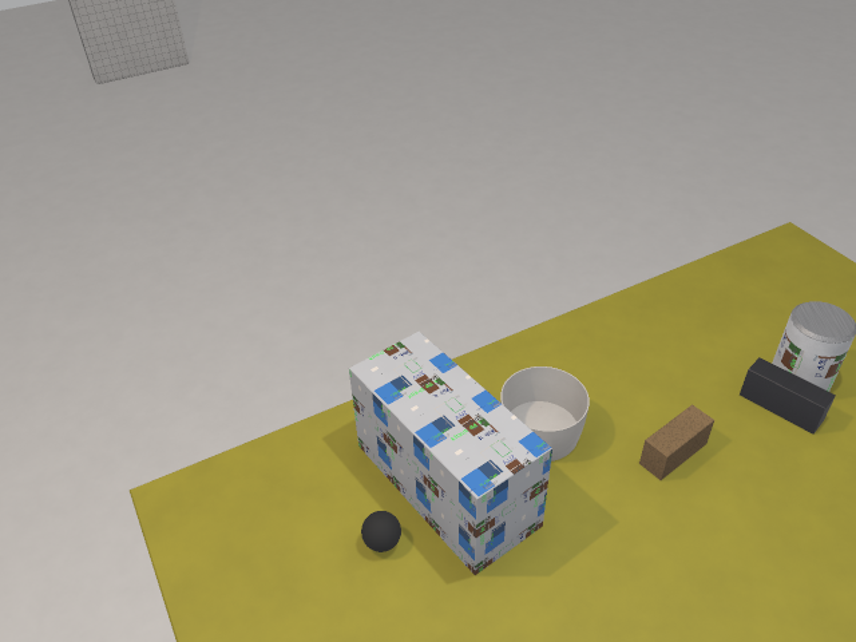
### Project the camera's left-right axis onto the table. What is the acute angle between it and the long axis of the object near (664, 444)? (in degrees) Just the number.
38

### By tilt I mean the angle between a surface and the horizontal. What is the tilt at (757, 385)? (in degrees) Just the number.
90

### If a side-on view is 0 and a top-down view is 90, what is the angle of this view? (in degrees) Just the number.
42

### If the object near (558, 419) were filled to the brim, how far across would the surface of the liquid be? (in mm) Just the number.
101

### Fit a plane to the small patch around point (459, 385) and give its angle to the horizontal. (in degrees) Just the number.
0

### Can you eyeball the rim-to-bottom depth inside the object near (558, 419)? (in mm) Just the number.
56

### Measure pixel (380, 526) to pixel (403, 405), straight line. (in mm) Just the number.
128

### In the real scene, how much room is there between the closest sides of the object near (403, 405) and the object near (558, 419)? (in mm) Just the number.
40

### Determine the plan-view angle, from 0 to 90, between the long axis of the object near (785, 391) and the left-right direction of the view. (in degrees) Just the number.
44

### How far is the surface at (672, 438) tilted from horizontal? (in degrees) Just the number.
0

